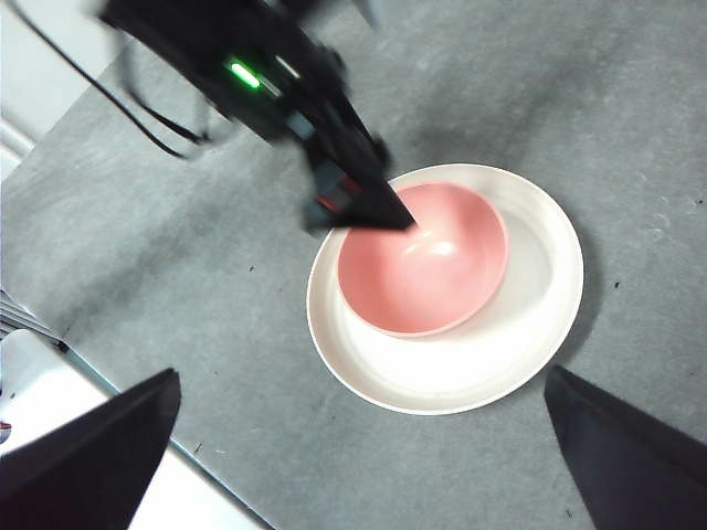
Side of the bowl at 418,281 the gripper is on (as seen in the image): left
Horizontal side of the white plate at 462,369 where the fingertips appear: left
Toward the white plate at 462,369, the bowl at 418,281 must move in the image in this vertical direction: down.
